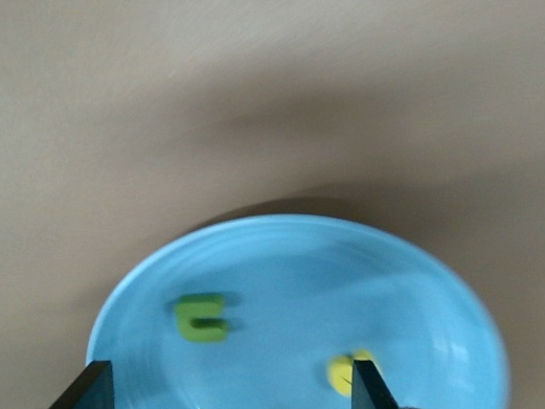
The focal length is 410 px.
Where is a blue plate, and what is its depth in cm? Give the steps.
Location: (317, 289)
Edge pixels: (90, 338), (499, 338)
Size in pixels = 499 - 90 = 409 px
Actual size ≈ 18.1 cm
Depth = focal length * actual size / size in pixels = 410 * 18.1 / 409 = 18.1 cm
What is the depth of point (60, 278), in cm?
20.6
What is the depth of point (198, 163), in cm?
18.0
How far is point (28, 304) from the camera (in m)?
0.21
